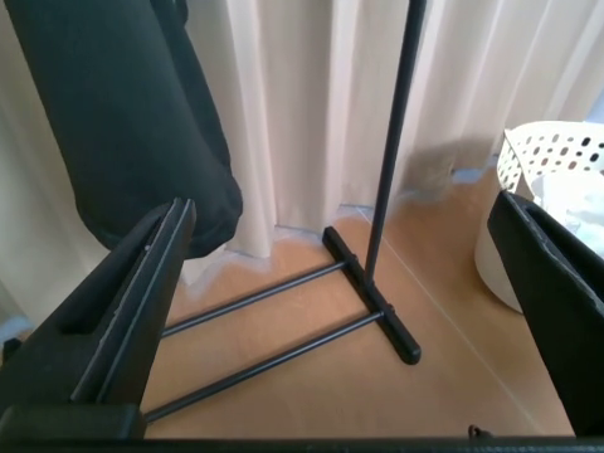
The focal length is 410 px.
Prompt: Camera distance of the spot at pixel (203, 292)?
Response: 100.1 centimeters.

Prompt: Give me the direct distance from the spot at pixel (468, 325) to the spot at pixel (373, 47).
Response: 64.7 centimeters.

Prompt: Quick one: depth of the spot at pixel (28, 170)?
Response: 70.0 centimeters.

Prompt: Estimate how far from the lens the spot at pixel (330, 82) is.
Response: 81.0 centimeters.

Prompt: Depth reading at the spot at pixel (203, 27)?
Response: 65.5 centimeters.

